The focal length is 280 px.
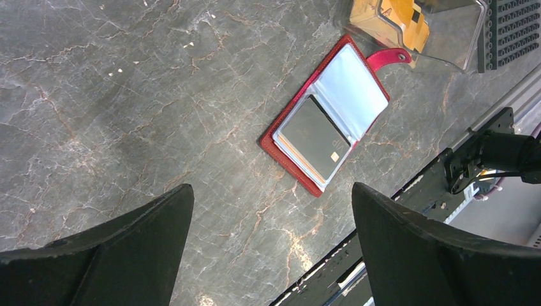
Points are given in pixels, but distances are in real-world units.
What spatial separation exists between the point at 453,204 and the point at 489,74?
228 millimetres

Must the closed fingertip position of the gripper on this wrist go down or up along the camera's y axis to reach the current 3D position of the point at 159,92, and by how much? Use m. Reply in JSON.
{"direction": "up", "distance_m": 0.070}

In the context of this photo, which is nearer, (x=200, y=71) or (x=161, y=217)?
(x=161, y=217)

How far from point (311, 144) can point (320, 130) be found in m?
0.019

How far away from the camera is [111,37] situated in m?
0.206

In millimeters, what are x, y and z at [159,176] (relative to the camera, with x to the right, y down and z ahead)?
(-100, 19, 240)

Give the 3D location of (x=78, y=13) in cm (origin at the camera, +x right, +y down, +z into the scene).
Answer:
(-13.9, -10.0, 19.4)

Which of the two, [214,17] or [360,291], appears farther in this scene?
[360,291]

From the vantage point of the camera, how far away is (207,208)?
0.265 metres

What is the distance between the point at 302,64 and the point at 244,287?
0.249 metres

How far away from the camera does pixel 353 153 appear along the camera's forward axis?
343 mm

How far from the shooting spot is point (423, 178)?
42.1 cm

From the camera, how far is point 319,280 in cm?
35.5

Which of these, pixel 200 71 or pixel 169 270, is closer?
pixel 169 270

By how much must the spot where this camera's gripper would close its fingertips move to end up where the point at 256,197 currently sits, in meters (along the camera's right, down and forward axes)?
(-0.018, 0.027, 0.140)

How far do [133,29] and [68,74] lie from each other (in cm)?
5.8

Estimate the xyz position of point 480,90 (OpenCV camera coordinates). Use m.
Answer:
(0.343, -0.106, 0.455)

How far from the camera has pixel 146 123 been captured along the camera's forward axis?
0.745ft

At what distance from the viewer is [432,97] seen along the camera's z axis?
398mm

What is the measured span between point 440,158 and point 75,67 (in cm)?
47.5

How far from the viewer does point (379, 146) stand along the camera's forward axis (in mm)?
363

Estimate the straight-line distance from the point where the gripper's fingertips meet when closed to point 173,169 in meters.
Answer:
0.129

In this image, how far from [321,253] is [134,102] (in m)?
0.270

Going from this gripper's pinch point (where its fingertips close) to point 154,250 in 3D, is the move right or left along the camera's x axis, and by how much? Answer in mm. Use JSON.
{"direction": "left", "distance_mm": 42}

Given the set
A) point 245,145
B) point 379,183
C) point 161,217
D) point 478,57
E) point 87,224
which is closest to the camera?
point 161,217

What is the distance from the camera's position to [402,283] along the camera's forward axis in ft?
0.298

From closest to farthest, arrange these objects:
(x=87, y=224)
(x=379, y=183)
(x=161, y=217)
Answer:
(x=161, y=217)
(x=87, y=224)
(x=379, y=183)
